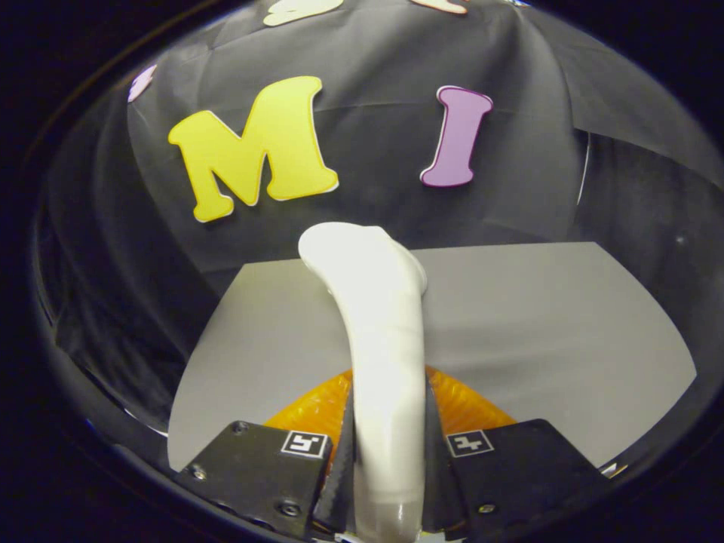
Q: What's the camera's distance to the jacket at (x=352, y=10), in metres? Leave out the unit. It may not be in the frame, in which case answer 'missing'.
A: missing
Q: How far away from the viewer does the spot at (x=467, y=428) sit, in metres? Leave out the unit.
A: 0.068
Q: Depth reading at the grey table at (x=545, y=332), in metres? Leave out the unit. It may not be in the frame, in which case answer 'missing'.
A: 0.141
Q: Does the spot at (x=265, y=196) lie beyond 0.9 m of the camera? Reply YES or NO.
A: NO.
